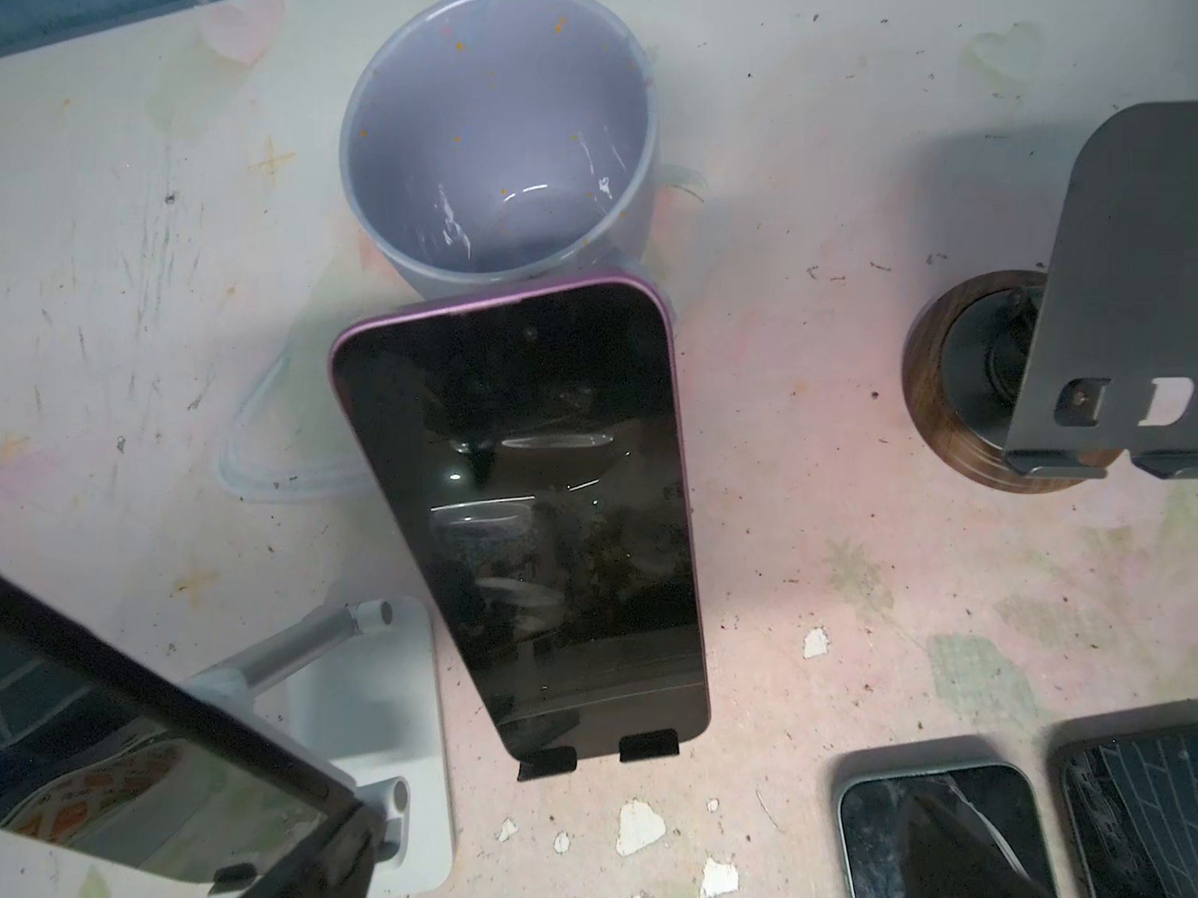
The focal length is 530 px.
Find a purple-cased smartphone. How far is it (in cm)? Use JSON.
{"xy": [507, 397], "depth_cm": 11.2}
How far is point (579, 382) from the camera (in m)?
0.11
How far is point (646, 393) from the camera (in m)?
0.11
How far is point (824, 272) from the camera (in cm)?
25.1
